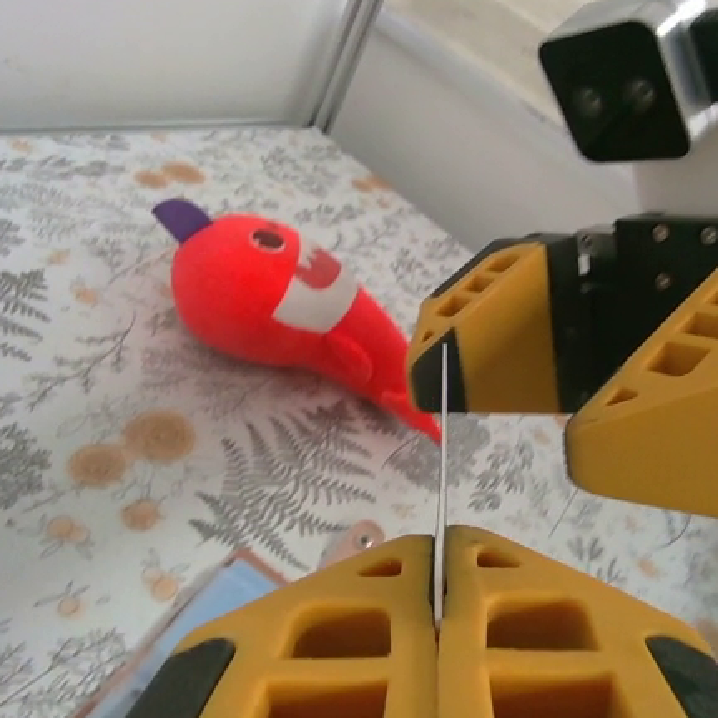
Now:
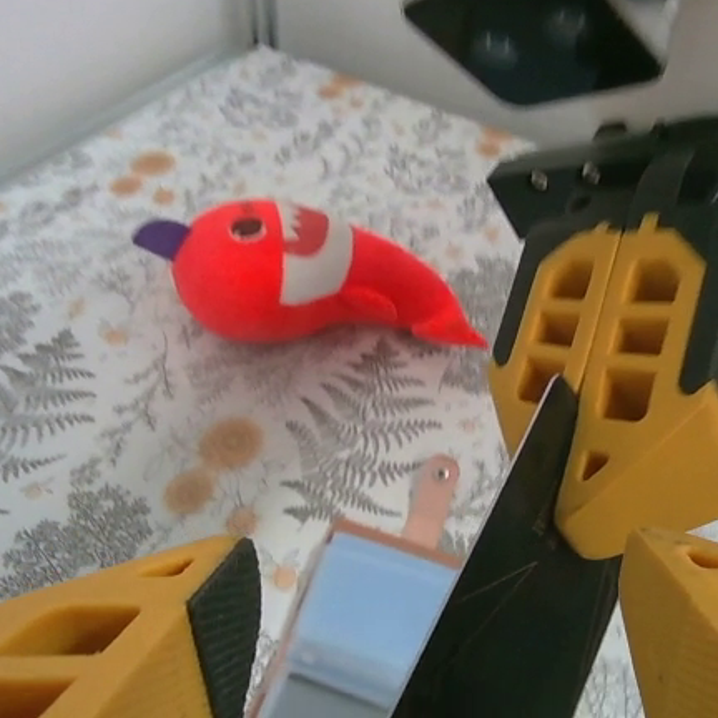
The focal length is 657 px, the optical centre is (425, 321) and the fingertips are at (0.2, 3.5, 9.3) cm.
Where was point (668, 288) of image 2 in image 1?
out of view
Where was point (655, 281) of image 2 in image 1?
out of view
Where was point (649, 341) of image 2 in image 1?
[713, 330]
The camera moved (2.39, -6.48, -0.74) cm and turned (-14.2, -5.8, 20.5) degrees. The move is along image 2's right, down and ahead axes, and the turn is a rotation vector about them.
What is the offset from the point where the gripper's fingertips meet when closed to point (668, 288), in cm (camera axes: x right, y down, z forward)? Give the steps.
Match in image 1: out of view, so can't triangulate
Estimated depth ≈ 13.3 cm
Right of the camera = (x - centre x) * depth / focal length = (668 - 425) * 13.3 / 657 = 4.9 cm
Down from the camera = (y - centre y) * depth / focal length = (288 - 321) * 13.3 / 657 = -0.7 cm
From the fingertips = (right, down, depth) - fingertips = (4.9, -0.7, 13.3) - (0.2, 3.5, 9.3) = (4.7, -4.2, 4.0) cm
Would the fingertips close on that exact spot? no
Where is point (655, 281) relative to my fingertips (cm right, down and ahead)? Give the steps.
Match in image 1: out of view, so can't triangulate
Estimated depth ≈ 13.4 cm
Right of the camera = (x - centre x) * depth / focal length = (655 - 425) * 13.4 / 657 = 4.7 cm
Down from the camera = (y - centre y) * depth / focal length = (281 - 321) * 13.4 / 657 = -0.8 cm
From the fingertips = (right, down, depth) - fingertips = (4.7, -0.8, 13.4) - (0.2, 3.5, 9.3) = (4.5, -4.3, 4.1) cm
Would the fingertips close on that exact spot? no
